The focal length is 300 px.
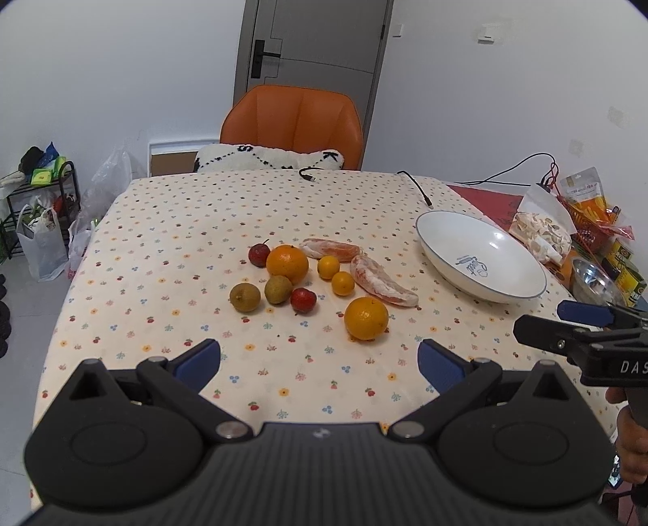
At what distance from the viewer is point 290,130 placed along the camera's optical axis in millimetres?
958

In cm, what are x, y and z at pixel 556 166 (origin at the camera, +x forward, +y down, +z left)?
(60.6, -28.6, -65.3)

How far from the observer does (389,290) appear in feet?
0.975

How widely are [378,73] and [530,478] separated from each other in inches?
80.71

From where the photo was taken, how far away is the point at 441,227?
43.0 cm

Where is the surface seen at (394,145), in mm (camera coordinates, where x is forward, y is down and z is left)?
(1605, -720, -427)

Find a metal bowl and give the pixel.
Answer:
[595,281]

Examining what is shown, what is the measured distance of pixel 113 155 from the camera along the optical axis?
3.880ft

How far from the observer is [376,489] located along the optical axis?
4.2 centimetres

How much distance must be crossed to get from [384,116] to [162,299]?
1.774 meters

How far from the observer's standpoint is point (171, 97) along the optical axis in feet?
4.273

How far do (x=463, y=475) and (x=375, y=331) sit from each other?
20.7cm

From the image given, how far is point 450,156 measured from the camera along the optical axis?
1228 mm

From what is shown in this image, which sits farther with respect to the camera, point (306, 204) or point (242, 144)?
point (242, 144)

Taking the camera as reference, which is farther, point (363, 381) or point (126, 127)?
point (126, 127)

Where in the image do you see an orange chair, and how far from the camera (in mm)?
(292, 121), 947 mm

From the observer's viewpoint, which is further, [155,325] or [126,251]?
[126,251]

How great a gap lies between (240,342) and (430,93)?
1.516m

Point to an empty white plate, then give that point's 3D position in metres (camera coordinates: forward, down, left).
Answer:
(526, 283), at (0.347, 0.018, -0.286)

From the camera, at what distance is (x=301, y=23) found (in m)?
1.264
